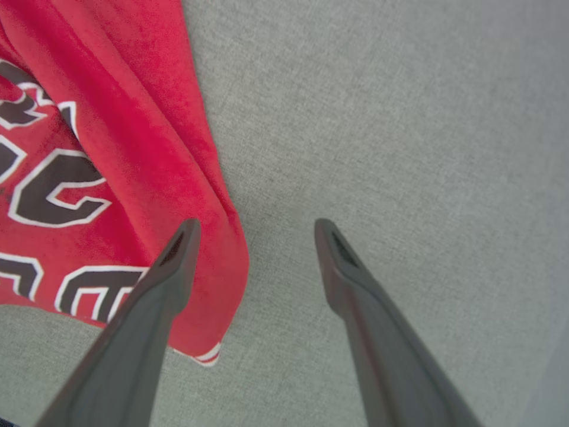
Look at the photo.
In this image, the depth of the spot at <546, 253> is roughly 23.5 cm.
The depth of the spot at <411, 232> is 20.3 cm.
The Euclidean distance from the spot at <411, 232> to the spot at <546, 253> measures 12.1 cm.
